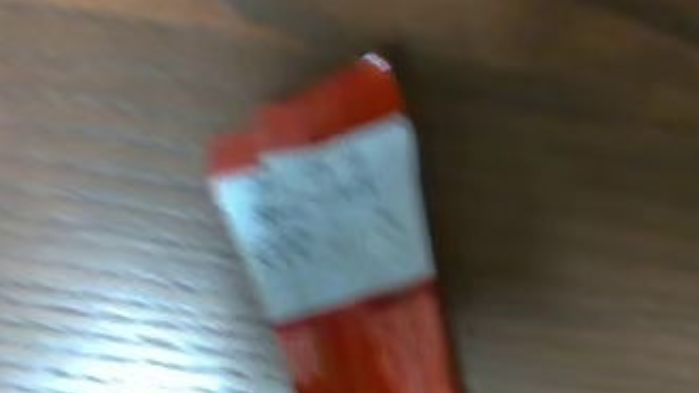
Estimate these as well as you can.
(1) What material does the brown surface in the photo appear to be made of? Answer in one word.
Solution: Wood
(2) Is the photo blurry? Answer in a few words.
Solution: Yes, it is blurry
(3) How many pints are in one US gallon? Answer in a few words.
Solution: Eight pints
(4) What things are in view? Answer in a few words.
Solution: A red and white packet, a brown surface
(5) i need the depth for the thin red packet near (336, 245)
Report lengths in cm. Roughly is fine. Use a full sentence.
Solution: The distance between the lens and the thin red packet near (336, 245) is 11 cm.
(6) Quick one: depth of pixel (192, 285)? Report lengths in cm. Roughly is fine. Tell me briefly.
Solution: In camera coordinates, pixel (192, 285) has a depth of 12 cm.
